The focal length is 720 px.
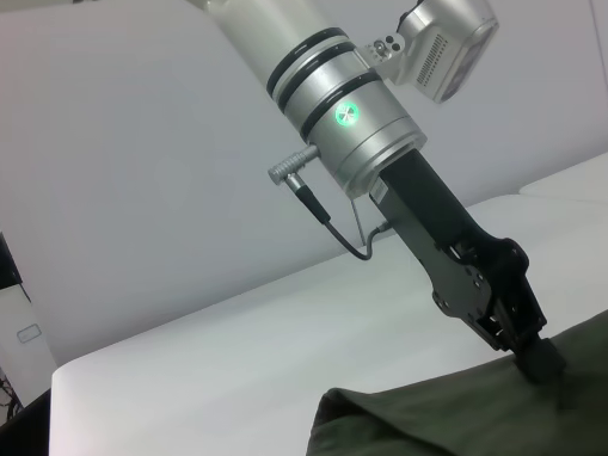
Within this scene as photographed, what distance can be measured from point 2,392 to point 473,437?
1.783 meters

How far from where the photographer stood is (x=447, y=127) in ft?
3.092

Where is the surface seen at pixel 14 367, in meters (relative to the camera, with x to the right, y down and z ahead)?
(-0.672, 0.324, 1.675)

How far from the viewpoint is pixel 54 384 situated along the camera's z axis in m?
0.745

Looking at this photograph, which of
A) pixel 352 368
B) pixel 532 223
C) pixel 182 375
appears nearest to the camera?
pixel 352 368

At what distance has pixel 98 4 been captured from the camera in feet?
2.622

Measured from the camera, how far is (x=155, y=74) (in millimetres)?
831

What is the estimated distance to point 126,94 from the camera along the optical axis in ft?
2.705

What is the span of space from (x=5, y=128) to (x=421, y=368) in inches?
21.12

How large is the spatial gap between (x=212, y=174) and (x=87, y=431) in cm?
36.0

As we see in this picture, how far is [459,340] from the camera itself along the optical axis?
1.820ft

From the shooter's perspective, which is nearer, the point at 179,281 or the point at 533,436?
the point at 533,436

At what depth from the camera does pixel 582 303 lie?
55.1cm

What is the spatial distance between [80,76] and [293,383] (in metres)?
0.447

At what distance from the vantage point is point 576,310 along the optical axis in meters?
0.542

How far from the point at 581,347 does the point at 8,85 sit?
25.31 inches

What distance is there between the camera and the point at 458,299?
0.457 m

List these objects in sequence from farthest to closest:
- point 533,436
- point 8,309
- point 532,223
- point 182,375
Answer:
point 8,309
point 532,223
point 182,375
point 533,436

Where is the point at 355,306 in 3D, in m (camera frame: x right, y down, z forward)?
(0.050, 0.076, 0.702)

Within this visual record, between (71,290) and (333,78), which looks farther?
(71,290)

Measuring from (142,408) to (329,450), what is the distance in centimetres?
23.3

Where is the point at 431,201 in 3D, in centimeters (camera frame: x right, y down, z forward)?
(7.7, -1.6, 44.1)

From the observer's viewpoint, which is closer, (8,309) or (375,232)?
(375,232)
